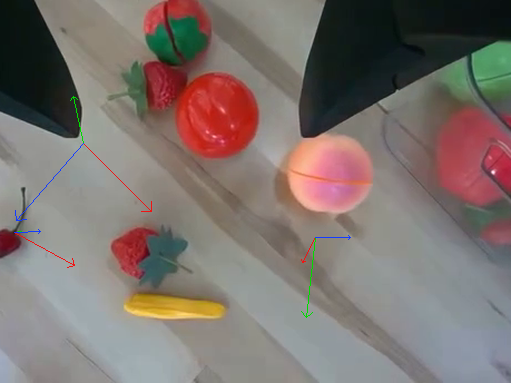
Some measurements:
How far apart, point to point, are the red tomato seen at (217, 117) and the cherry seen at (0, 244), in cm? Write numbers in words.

Sixteen centimetres.

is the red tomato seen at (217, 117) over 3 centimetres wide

Yep.

